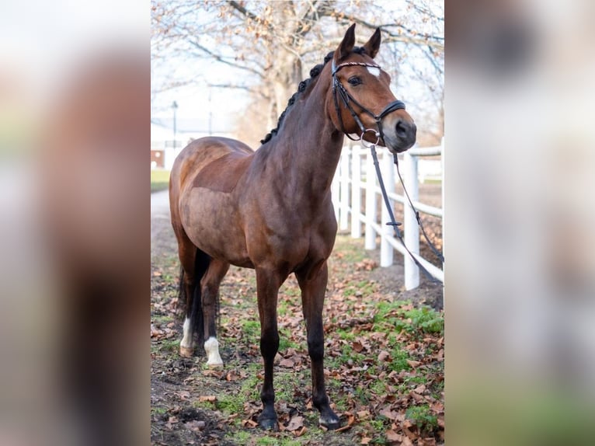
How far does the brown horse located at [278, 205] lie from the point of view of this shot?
4.33 meters
